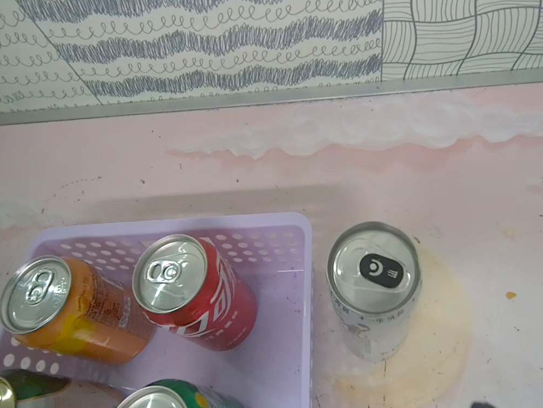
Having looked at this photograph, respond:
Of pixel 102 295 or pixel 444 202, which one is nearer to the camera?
pixel 102 295

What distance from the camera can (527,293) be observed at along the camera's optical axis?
30.0 cm

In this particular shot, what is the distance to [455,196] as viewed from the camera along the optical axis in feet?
1.190

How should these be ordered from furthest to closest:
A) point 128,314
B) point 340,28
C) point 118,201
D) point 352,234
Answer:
point 118,201, point 340,28, point 128,314, point 352,234

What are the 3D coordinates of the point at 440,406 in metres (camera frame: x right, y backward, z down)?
(0.140, -0.279, 0.155)

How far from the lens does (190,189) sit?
1.485 feet

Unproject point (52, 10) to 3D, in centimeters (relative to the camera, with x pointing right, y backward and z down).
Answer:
(-24.9, -47.0, -20.8)

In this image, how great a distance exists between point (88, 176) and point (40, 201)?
0.063 meters

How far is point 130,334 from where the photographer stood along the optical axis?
0.338 m

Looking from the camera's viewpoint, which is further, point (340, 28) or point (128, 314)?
point (340, 28)

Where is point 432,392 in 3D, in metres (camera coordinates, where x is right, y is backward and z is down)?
(0.135, -0.285, 0.147)

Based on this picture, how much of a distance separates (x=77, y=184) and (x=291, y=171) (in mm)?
275

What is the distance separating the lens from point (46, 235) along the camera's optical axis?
1.173ft

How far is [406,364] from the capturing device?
0.985ft

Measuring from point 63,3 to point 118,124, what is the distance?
0.139 meters

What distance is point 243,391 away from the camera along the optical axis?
1.067 ft

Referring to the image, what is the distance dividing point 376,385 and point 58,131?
52.2 centimetres

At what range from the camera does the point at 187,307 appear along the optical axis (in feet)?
0.838

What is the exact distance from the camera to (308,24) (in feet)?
1.424

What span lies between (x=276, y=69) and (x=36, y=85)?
351mm

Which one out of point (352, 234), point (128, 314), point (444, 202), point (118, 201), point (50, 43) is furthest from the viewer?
point (50, 43)

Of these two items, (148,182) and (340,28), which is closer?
(340,28)

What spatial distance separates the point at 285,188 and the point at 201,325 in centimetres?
19.0
